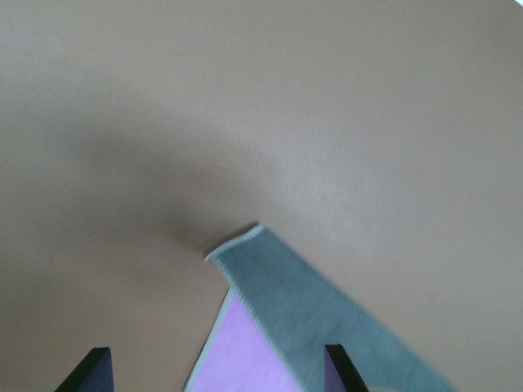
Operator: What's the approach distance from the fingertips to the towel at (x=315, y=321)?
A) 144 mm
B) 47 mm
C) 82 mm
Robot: A
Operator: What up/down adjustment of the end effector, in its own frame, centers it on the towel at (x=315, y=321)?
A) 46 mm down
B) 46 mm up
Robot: A
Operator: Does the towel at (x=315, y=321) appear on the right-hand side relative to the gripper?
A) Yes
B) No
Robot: A
